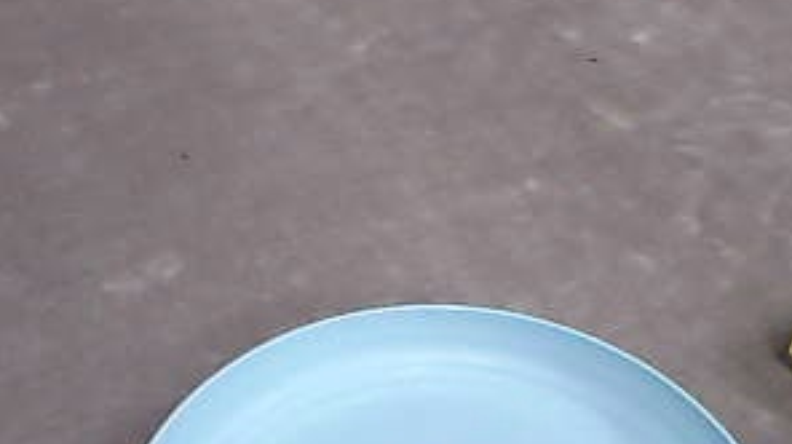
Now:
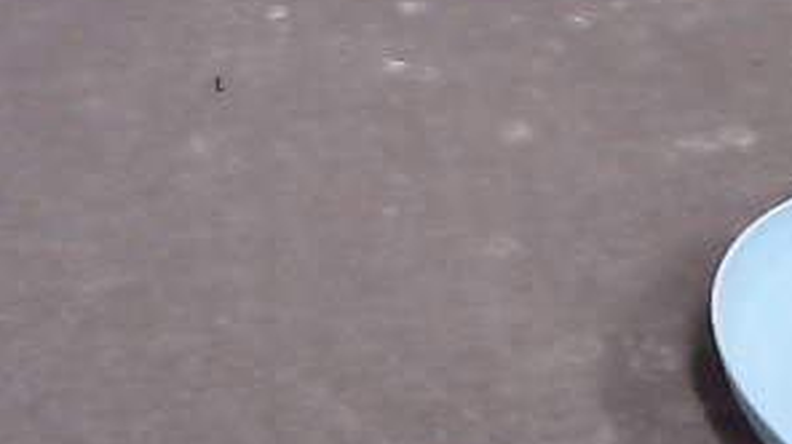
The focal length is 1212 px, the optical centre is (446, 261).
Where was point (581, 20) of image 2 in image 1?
[0, 118]
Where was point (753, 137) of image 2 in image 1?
[179, 264]
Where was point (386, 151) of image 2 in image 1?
out of view
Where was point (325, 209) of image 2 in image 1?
out of view
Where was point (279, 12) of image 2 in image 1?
out of view
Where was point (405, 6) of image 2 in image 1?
out of view
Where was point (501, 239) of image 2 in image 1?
out of view
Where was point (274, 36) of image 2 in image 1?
out of view
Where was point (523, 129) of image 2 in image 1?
out of view
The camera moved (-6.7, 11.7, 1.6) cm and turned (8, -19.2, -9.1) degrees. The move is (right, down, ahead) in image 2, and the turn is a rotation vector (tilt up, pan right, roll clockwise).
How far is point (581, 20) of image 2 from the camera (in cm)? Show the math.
Same point in image 1: (0, 118)
Lens distortion: small
With the camera's turn undone = (0, 118) rotated by (-8, 19.2, 9.1) degrees = (439, 259)
Parallax in y = 259 - 20 = 239 px
Pixels from centre = 259 - 261 = -2 px
Depth = (focal length * move down - pixels from centre * move ahead) / parallax = (1212 * 11.7 - (-2) * 1.6) / 239 = (14180.4 - (-3.2)) / 239 = 14183.6 / 239 = 59.3 cm
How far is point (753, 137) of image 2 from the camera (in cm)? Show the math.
Same point in image 1: (179, 264)
Lens distortion: small
With the camera's turn undone = (179, 264) rotated by (-8, 19.2, 9.1) degrees = (578, 424)
Parallax in y = 424 - 137 = 287 px
Pixels from centre = 424 - 261 = 163 px
Depth = (focal length * move down - pixels from centre * move ahead) / parallax = (1212 * 11.7 - 163 * 1.6) / 287 = (14180.4 - 260.8) / 287 = 13919.6 / 287 = 48.5 cm
